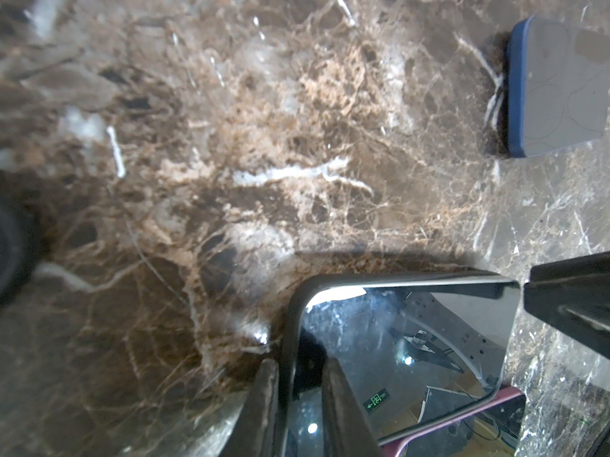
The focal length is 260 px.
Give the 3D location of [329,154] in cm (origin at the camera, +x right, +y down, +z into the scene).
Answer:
(1.0, -2.7, 10.2)

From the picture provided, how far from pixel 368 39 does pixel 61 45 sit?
10.0 cm

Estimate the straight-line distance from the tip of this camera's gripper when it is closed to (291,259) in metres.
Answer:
0.040

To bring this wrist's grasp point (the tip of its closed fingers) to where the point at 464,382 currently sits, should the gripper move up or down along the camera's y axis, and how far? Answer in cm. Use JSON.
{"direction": "down", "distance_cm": 2.8}

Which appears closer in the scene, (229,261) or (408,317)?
(229,261)

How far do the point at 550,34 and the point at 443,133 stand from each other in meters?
0.097

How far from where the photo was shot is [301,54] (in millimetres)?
92

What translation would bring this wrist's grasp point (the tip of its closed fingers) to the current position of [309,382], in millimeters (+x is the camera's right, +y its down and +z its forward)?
(5, 3, 2)

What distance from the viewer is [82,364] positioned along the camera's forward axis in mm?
70

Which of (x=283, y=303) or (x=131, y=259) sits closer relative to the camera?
(x=131, y=259)

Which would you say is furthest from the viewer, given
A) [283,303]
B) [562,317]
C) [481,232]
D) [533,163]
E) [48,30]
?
[533,163]

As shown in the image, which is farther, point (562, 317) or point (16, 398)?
point (562, 317)

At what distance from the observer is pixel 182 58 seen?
74 millimetres

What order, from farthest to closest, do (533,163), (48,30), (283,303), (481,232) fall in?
(533,163) > (481,232) > (283,303) > (48,30)

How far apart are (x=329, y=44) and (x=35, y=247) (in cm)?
10.7

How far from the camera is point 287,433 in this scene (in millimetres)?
94

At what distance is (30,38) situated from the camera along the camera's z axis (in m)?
0.059

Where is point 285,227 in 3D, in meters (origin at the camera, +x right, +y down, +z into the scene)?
(-0.007, 0.000, 0.095)

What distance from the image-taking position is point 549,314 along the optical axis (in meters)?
0.137

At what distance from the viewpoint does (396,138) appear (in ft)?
0.386

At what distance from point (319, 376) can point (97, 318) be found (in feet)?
0.247

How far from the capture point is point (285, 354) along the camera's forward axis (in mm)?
91

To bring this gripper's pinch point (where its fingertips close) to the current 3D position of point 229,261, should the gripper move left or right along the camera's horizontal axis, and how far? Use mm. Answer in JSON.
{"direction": "left", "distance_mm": 23}

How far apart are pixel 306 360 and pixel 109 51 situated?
4.21 inches

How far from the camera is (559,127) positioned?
0.568ft

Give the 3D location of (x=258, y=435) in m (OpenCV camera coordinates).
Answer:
(-0.011, 0.047, 0.062)
